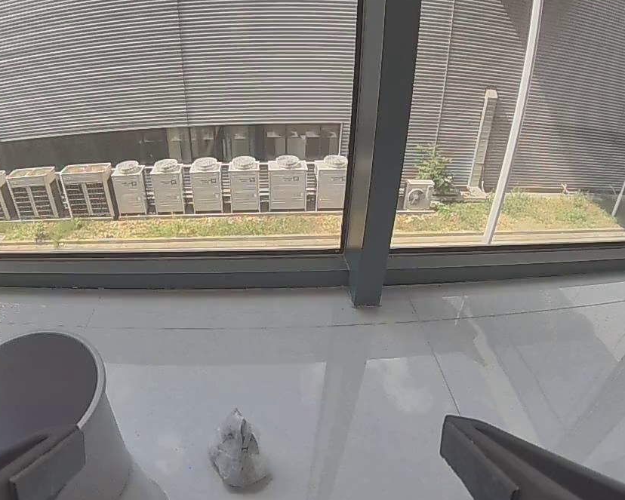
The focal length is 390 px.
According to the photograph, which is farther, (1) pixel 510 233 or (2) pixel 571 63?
(1) pixel 510 233

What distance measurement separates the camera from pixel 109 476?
1.575 ft

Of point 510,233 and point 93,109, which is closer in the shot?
point 93,109

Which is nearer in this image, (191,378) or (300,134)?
(191,378)

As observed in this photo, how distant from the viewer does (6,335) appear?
75.6cm

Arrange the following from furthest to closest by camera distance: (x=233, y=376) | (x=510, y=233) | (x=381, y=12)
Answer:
(x=510, y=233) > (x=233, y=376) > (x=381, y=12)

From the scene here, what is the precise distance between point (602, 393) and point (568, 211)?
0.56 metres

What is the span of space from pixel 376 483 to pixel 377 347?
1.015 feet

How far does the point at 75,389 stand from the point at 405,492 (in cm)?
55.4

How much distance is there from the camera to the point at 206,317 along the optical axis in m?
0.89

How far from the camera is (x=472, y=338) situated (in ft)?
2.87

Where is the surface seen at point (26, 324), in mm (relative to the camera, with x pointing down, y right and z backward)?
(189, -690, -797)

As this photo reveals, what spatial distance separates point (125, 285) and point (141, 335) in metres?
0.18

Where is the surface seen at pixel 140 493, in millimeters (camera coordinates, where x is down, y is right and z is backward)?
(394, -266, -530)

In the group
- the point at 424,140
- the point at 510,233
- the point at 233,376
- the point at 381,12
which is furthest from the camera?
the point at 510,233

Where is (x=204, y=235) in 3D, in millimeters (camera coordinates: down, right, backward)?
(-37, -281, -998)

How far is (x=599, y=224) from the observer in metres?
1.12

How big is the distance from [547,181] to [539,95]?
0.827 feet

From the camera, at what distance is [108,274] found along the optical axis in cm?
91.3

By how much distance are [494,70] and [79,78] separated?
0.96m

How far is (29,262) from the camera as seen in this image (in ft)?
3.00

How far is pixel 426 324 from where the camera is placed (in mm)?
907

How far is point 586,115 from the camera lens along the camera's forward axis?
0.92 metres
